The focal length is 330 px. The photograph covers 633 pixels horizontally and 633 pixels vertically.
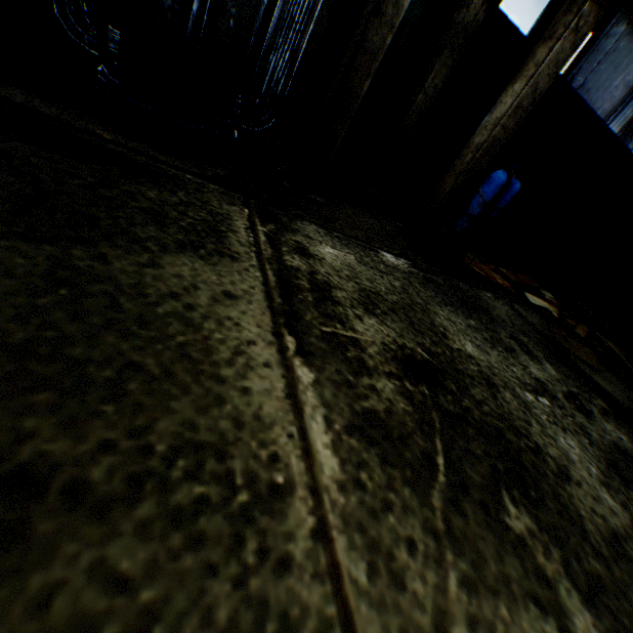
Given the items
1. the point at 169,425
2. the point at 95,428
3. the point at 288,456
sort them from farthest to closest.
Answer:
the point at 288,456 > the point at 169,425 > the point at 95,428

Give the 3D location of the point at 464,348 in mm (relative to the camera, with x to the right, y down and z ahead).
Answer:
(1305, 281, 2864)

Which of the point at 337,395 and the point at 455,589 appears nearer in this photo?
the point at 455,589

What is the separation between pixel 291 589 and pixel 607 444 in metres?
3.20

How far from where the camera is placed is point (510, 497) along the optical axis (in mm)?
1686

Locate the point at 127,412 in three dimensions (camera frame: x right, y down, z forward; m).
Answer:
(-0.63, 0.32, 1.10)

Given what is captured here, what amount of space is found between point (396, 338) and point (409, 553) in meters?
1.42

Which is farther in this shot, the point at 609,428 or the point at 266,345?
the point at 609,428

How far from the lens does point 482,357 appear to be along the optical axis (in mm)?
2907

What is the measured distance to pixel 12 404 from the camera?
0.96 m

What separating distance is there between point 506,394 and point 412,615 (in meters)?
1.97

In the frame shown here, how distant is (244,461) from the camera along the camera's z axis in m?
1.16

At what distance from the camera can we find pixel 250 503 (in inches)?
41.9

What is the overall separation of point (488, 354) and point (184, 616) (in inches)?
116

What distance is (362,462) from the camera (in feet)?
4.60

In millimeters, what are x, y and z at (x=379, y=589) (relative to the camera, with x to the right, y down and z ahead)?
(204, 876, 1053)

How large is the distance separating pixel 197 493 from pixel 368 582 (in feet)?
2.03

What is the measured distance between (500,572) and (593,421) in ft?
8.29

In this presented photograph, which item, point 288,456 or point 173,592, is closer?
point 173,592

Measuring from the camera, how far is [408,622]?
1021mm

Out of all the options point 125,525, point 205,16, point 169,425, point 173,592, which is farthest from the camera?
point 205,16

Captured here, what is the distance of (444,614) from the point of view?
109cm

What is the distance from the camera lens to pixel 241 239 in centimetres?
241
